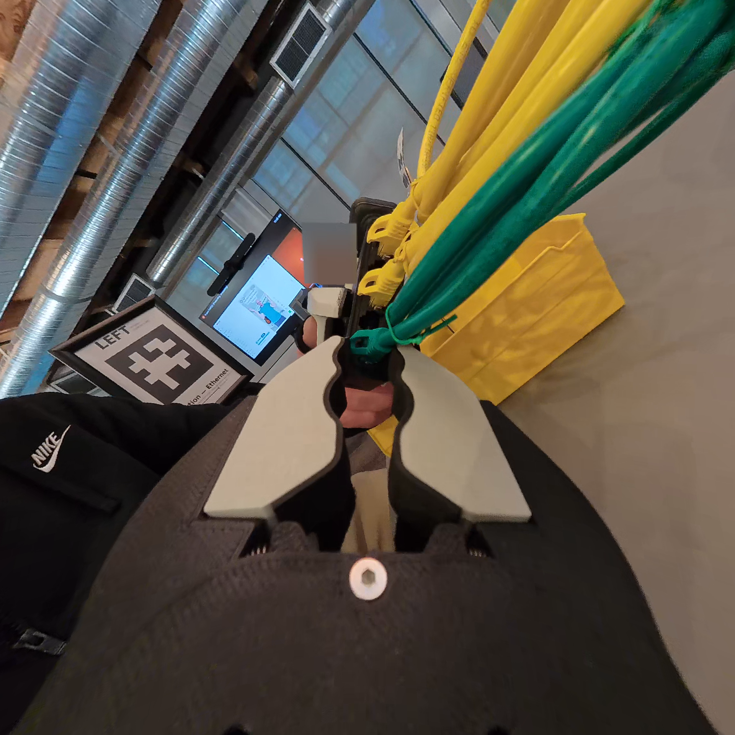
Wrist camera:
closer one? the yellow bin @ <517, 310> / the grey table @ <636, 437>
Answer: The grey table
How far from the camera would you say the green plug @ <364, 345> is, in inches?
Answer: 5.1in
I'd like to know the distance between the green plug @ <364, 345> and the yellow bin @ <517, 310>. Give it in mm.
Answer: 221mm
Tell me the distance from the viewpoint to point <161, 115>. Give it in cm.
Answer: 247.3cm
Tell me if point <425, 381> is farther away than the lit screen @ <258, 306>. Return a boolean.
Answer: False
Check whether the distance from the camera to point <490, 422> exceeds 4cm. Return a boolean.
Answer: True
